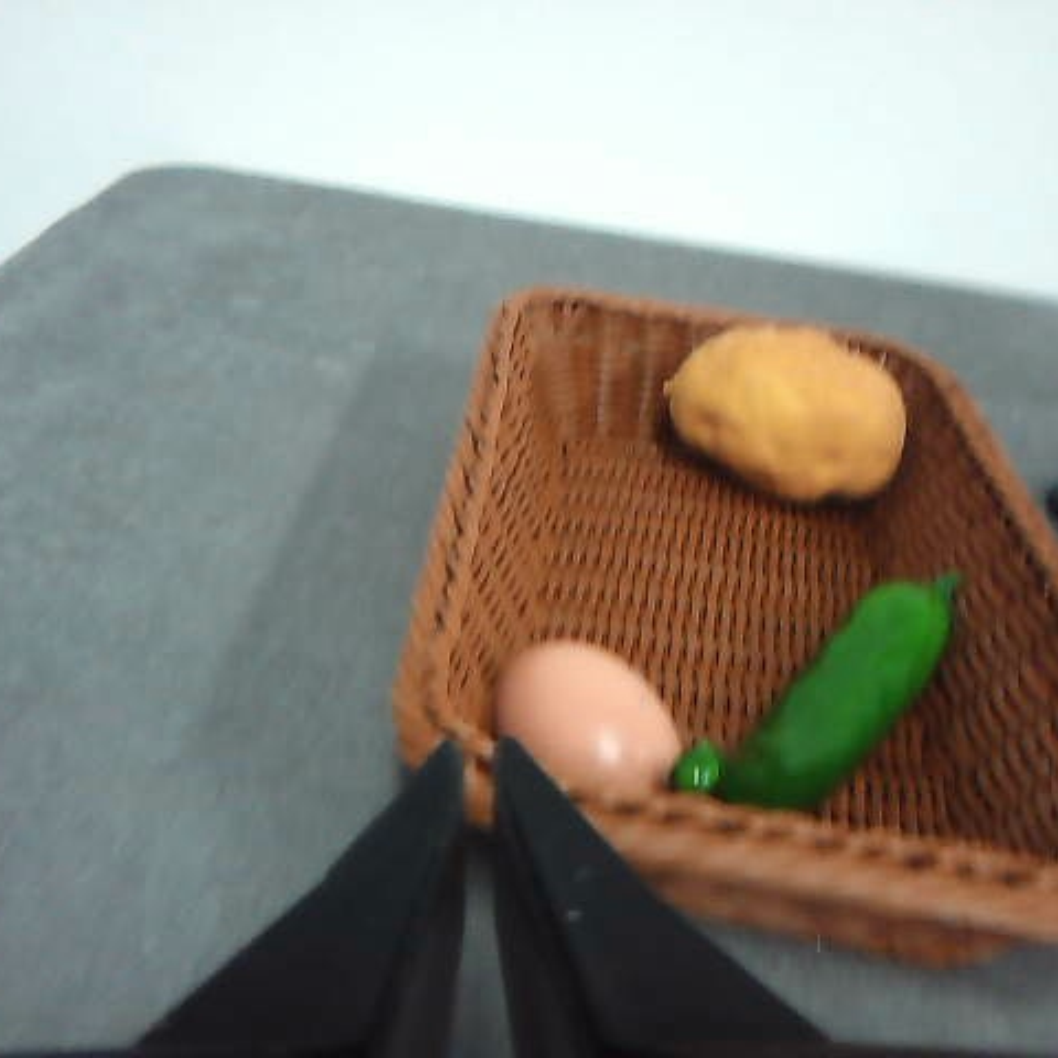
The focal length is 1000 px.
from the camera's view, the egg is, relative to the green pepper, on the left.
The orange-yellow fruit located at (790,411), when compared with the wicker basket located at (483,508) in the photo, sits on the right.
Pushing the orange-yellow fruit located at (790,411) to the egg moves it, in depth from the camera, closer
